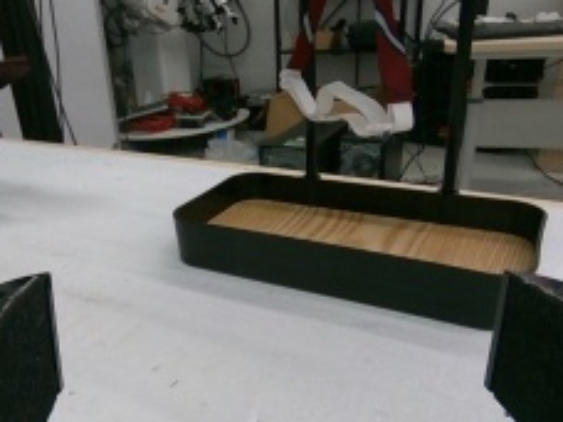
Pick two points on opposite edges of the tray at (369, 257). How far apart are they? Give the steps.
True span ≈ 19.6 cm
Opposite edges: (177, 225), (535, 269)
Span in pixels = √((535 - 177)² + (269 - 225)²) = 361 px
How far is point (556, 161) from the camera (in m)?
2.263
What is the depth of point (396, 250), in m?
0.309
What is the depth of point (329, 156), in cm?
171.5
